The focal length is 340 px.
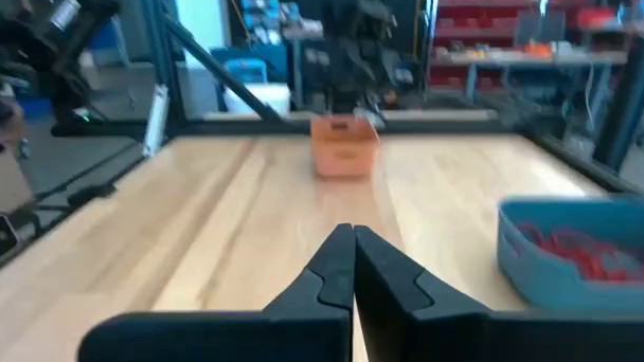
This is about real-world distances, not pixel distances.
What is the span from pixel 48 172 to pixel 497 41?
12.963 feet

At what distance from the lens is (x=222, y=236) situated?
39.7 centimetres

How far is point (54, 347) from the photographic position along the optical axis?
264 mm

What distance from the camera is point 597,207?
338 millimetres

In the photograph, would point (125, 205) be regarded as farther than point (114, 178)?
No

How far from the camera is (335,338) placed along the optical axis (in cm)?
3.5

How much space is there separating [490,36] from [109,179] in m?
3.88

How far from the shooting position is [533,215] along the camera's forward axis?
34.4cm

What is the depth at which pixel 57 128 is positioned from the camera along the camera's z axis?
2.409 ft

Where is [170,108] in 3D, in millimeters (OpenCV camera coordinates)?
(-316, -151, 710)

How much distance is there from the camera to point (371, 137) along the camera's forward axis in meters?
0.58

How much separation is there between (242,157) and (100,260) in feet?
1.00

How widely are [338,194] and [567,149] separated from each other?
41.3cm

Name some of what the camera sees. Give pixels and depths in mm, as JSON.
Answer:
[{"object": "orange basket", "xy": [345, 146], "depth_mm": 497}]

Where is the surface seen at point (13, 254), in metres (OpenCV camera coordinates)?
(-0.328, 0.078, 0.361)

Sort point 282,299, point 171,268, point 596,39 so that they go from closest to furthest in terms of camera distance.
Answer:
point 282,299
point 171,268
point 596,39

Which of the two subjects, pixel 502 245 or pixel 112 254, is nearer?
pixel 502 245

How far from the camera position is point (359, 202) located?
1.519 ft
